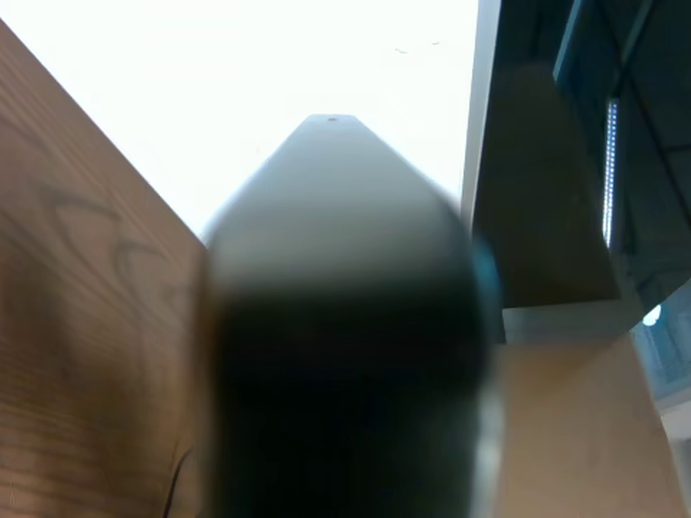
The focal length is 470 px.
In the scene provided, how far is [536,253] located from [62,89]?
1.11 m

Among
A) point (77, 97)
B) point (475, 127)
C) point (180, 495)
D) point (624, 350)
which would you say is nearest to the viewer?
point (77, 97)

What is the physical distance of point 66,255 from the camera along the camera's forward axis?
1.283 ft

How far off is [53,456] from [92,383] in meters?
0.07

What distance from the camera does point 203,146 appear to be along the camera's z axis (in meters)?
0.48

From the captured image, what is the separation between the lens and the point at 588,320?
3.631 ft

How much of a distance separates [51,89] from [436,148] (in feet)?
1.19

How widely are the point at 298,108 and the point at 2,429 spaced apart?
0.34 meters

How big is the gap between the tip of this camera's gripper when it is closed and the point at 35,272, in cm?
35.2

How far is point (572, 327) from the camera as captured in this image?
1.11 meters

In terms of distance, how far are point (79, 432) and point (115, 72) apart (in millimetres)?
305

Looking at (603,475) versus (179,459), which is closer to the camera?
(179,459)

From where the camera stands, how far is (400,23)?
0.36 m

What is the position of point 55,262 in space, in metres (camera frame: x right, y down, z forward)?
(-0.238, 0.003, 0.377)

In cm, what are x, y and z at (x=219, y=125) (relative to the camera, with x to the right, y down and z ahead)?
(-12.3, -13.0, 45.3)

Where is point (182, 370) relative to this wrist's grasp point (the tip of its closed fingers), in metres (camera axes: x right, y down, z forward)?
(-0.198, 0.103, 0.474)

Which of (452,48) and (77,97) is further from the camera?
(77,97)

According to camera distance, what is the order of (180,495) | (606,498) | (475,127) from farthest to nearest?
(606,498), (180,495), (475,127)

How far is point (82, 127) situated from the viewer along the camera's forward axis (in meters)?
0.42

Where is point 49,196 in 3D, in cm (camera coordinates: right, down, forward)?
(-24.2, -5.1, 37.7)

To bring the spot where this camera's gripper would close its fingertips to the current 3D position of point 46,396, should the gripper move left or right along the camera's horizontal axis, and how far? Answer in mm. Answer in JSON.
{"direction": "left", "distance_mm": 229}

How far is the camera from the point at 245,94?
0.42 meters

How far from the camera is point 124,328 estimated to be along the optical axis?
0.46 meters

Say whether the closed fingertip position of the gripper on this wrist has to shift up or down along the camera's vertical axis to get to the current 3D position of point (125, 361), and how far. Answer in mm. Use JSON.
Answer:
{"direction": "down", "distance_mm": 68}

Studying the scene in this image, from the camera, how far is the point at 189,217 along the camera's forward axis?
59.6 cm

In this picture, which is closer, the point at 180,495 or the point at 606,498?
the point at 180,495

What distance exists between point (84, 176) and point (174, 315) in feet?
0.67
